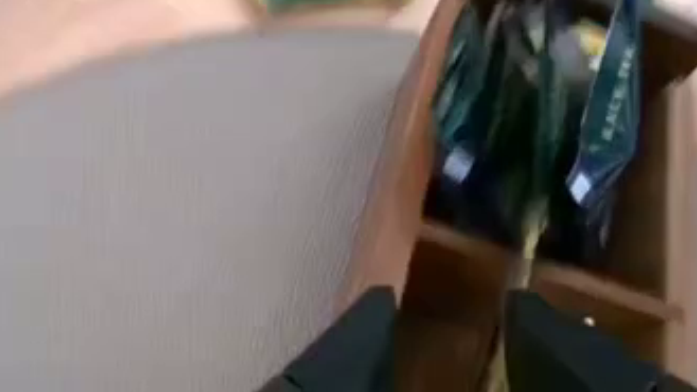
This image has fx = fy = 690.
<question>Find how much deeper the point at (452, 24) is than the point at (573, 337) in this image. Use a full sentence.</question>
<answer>The front-to-back separation from the point at (573, 337) back to the point at (452, 24) is 84mm.</answer>
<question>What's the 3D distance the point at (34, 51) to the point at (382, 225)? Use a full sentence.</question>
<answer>Between the point at (34, 51) and the point at (382, 225), the distance is 127mm.</answer>
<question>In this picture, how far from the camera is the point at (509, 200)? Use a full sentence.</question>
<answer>The distance between the lens and the point at (509, 200) is 146mm.</answer>
